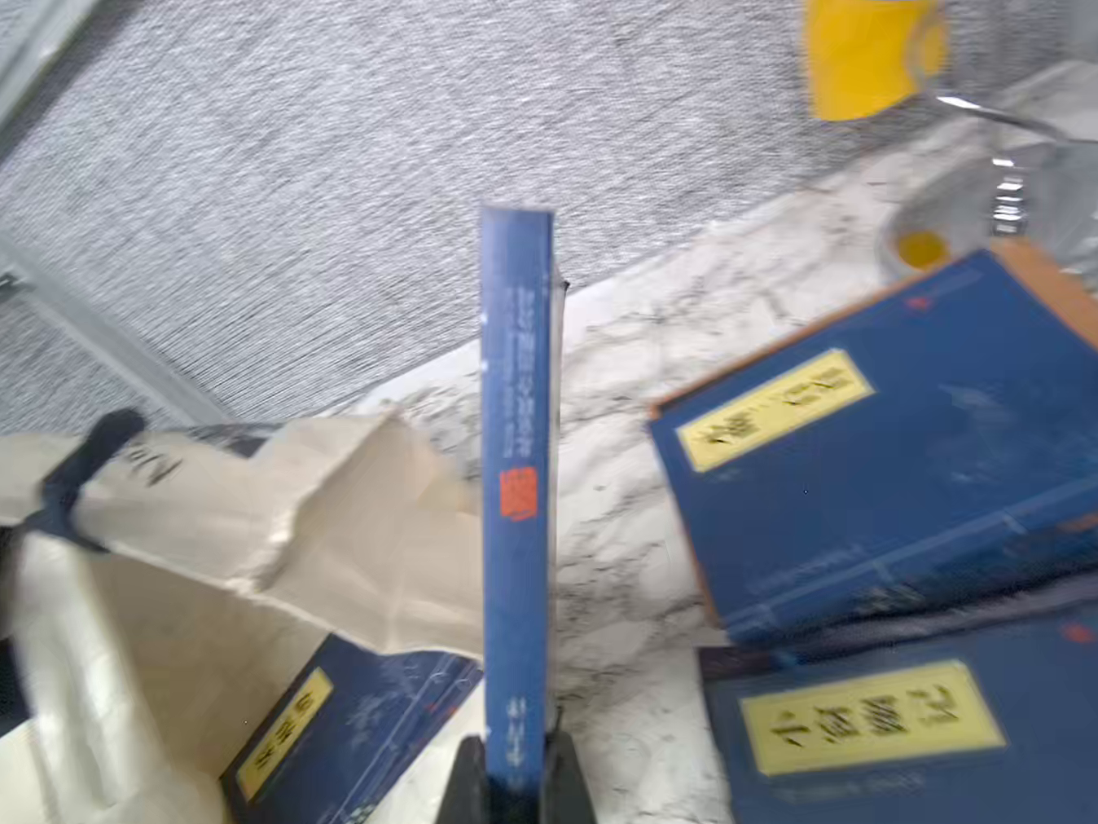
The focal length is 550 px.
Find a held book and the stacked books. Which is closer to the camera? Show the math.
Held book: at (516, 497), depth ≈ 7.3 cm
Stacked books: at (936, 462), depth ≈ 25.1 cm
Depths: 7.3 < 25.1
Answer: held book
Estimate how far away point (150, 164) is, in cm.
61.8
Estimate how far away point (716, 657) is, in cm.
30.2
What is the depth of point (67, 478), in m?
0.231
